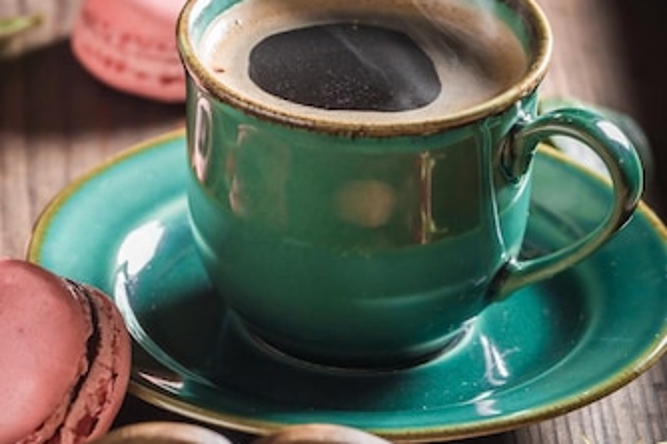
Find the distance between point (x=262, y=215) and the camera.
59.8 centimeters

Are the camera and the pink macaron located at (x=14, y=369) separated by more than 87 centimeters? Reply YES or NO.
NO

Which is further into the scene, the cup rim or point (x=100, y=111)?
Point (x=100, y=111)

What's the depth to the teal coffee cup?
58.1 centimeters

